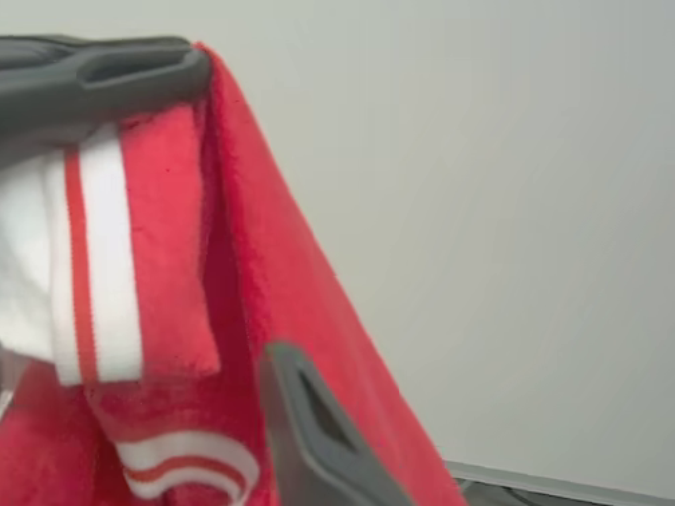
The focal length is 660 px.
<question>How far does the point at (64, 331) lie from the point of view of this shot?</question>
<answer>11.6 centimeters</answer>
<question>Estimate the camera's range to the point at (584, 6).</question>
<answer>58.0 centimeters</answer>
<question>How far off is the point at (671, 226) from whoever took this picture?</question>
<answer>62.7 centimeters</answer>
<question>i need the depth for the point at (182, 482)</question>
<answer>14.0 centimeters</answer>
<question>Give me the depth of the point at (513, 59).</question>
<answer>60.4 centimeters</answer>
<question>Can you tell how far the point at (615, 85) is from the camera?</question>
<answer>59.6 centimeters</answer>
